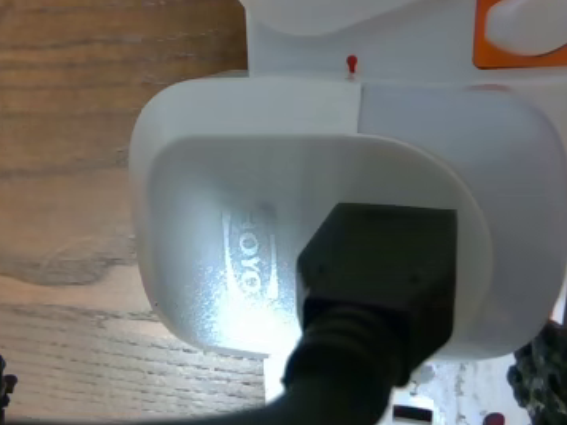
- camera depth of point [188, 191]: 8.0 cm
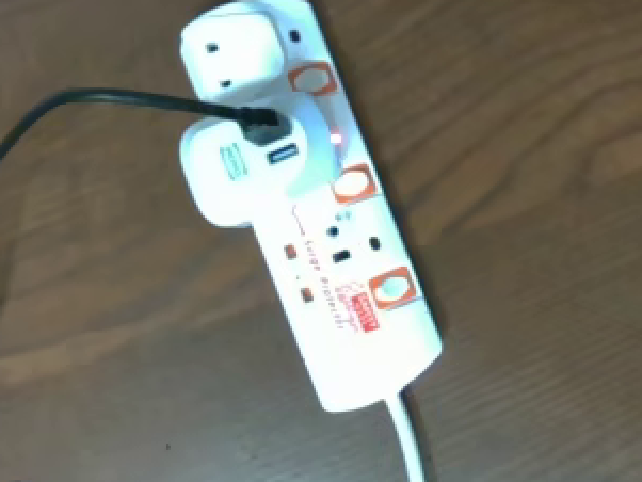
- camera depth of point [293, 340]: 36.0 cm
